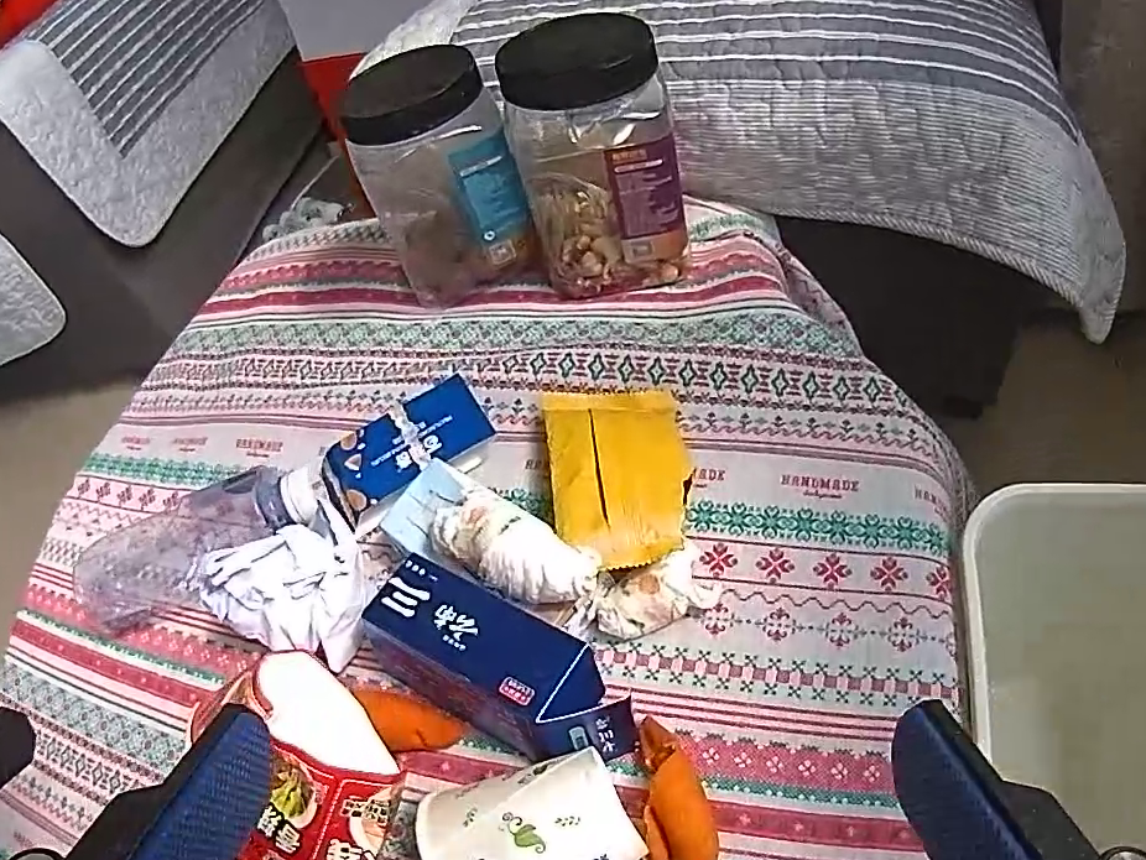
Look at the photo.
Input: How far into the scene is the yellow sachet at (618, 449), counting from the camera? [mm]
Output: 386
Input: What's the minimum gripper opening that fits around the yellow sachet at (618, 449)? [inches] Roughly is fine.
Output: 3
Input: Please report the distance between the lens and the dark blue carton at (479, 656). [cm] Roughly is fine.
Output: 31
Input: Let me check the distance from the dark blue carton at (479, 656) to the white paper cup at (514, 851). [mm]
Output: 84
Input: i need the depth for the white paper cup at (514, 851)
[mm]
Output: 271
